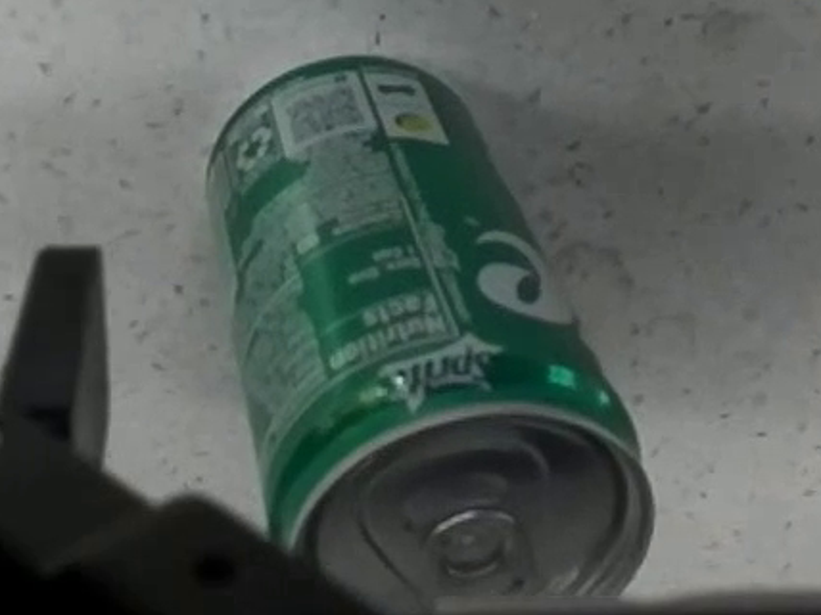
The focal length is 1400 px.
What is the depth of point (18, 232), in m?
0.290
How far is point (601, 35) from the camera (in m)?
0.281
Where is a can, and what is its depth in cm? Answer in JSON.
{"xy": [405, 284], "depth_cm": 21.2}
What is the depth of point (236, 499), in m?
0.338
